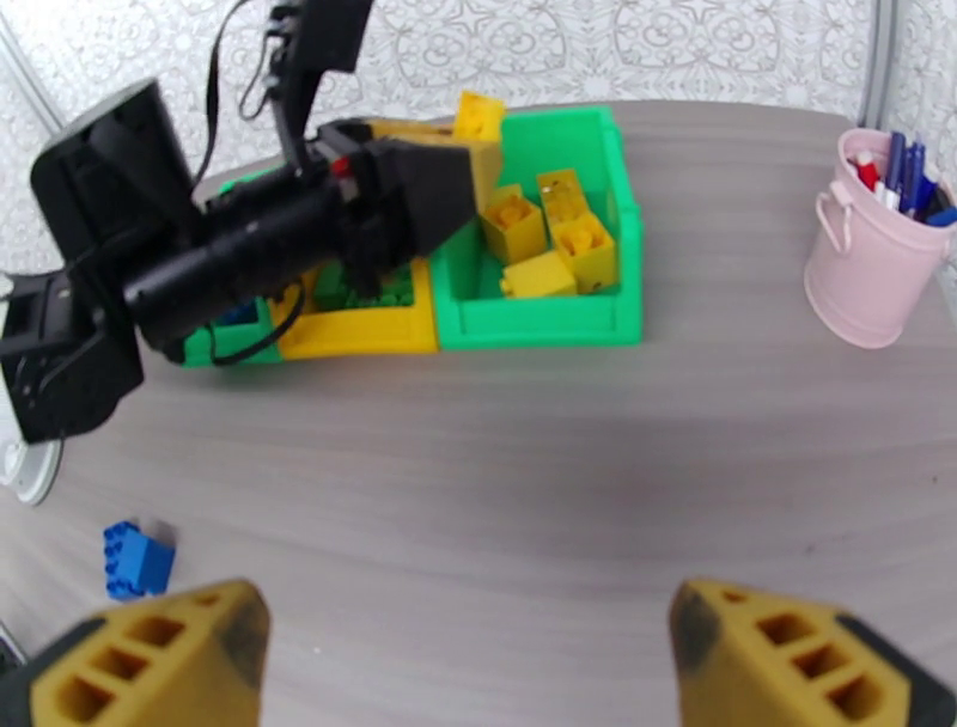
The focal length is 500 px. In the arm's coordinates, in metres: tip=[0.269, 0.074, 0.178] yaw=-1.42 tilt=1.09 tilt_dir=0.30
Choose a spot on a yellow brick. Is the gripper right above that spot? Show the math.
Yellow brick: at (543, 276)
Spot straight below the gripper: (565, 639)
Error right in the picture ≈ 0.008 m, after correcting for the viewing angle (in raw pixels, the point is left of the landing spot)
Error up in the picture ≈ 0.208 m
Picture right, in the arm's axes = (cos(yaw), sin(yaw)) = (cos(-1.42), sin(-1.42)) = (0.150, -0.989)
Picture up, in the arm's axes = (-sin(yaw), cos(yaw)) = (0.989, 0.150)
Move = error right × picture right + error up × picture up = 0.008 × (0.150, -0.989) + 0.208 × (0.989, 0.150) = (0.207, 0.023) m
Target = tip + move = (0.269, 0.074) + (0.207, 0.023) = (0.476, 0.097) m
Length of the move = √(0.207² + 0.023²) = 0.208 m
Lined up (within 0.02 m)? 0.208 ≥ 0.02, so no
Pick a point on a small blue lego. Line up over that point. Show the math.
Small blue lego: at (138, 561)
Spot straight below the gripper: (565, 639)
Error right in the picture ≈ -0.292 m
Error up in the picture ≈ 0.028 m
Picture right, in the arm's axes = (cos(yaw), sin(yaw)) = (cos(-1.42), sin(-1.42)) = (0.150, -0.989)
Picture up, in the arm's axes = (-sin(yaw), cos(yaw)) = (0.989, 0.150)
Move = error right × picture right + error up × picture up = -0.292 × (0.150, -0.989) + 0.028 × (0.989, 0.150) = (-0.016, 0.293) m
Target = tip + move = (0.269, 0.074) + (-0.016, 0.293) = (0.253, 0.367) m
Length of the move = √((-0.016)² + 0.293²) = 0.293 m
Lined up to begin with (within 0.02 m)? 0.293 ≥ 0.02, so no
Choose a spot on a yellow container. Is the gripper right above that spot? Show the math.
Yellow container: at (403, 329)
Spot straight below the gripper: (565, 639)
Error right in the picture ≈ -0.080 m
Error up in the picture ≈ 0.181 m
Picture right, in the arm's axes = (cos(yaw), sin(yaw)) = (cos(-1.42), sin(-1.42)) = (0.150, -0.989)
Picture up, in the arm's axes = (-sin(yaw), cos(yaw)) = (0.989, 0.150)
Move = error right × picture right + error up × picture up = -0.080 × (0.150, -0.989) + 0.181 × (0.989, 0.150) = (0.167, 0.106) m
Target = tip + move = (0.269, 0.074) + (0.167, 0.106) = (0.436, 0.180) m
Length of the move = √(0.167² + 0.106²) = 0.198 m
Lined up (within 0.02 m)? 0.198 ≥ 0.02, so no
